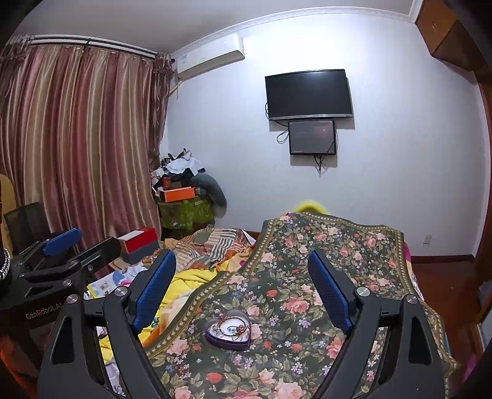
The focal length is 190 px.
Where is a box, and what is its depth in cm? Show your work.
Pixel: (187, 193)
Edges: (164, 197), (194, 191)
Span in pixels = sqrt((194 - 164)^2 + (197 - 191)^2) = 31 px
True span: about 28.0 cm
Distance from the camera = focal length * true span / span in pixels = 190 * 28.0 / 31 = 171.6 cm
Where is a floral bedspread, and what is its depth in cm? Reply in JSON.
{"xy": [296, 345], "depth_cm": 30.6}
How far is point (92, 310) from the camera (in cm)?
6.1
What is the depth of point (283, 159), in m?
1.638
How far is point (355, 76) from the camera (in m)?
1.135
